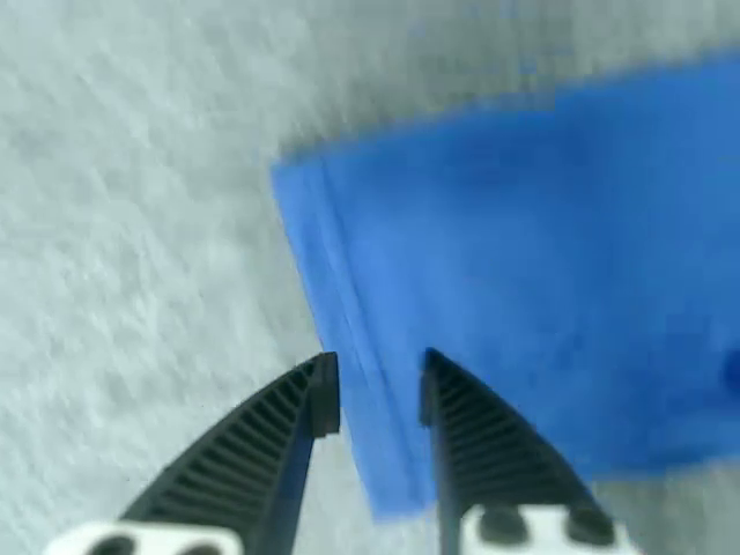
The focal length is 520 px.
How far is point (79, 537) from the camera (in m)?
0.072
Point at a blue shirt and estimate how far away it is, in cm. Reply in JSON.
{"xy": [520, 289], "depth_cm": 18.7}
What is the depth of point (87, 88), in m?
0.180
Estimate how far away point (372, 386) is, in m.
0.199
